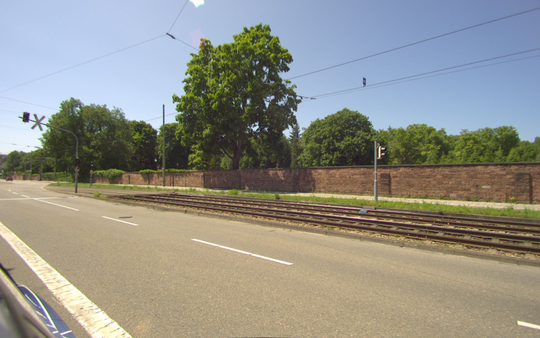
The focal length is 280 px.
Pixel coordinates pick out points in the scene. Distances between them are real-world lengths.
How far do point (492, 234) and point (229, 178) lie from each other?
24.1m

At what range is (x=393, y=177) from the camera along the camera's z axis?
1867cm

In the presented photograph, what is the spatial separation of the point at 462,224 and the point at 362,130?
5977 cm

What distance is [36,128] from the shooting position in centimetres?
2249

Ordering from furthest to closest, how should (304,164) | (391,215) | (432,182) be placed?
(304,164) → (432,182) → (391,215)

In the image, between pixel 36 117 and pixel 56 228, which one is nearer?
pixel 56 228

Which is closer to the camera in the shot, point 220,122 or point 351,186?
point 351,186

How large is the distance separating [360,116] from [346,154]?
40.0ft

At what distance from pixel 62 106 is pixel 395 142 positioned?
8037 centimetres

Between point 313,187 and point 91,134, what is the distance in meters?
57.9

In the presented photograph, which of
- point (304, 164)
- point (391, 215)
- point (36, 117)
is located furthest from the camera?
point (304, 164)

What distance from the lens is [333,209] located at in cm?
1416

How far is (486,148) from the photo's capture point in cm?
6681

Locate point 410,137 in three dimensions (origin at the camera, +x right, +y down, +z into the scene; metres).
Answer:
(39.06, -7.99, 75.86)

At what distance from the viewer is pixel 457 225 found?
9.41 metres

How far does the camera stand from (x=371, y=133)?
207 feet

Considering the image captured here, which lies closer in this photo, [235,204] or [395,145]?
[235,204]

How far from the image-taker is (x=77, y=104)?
62087 mm

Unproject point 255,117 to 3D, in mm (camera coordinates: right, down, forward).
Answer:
(-1085, -5239, 29928)

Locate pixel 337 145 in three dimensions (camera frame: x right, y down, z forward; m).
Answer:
(15.62, -4.75, 61.46)

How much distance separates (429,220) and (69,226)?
1299 cm

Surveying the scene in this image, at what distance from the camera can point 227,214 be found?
12.6m

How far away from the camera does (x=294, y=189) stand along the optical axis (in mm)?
23894
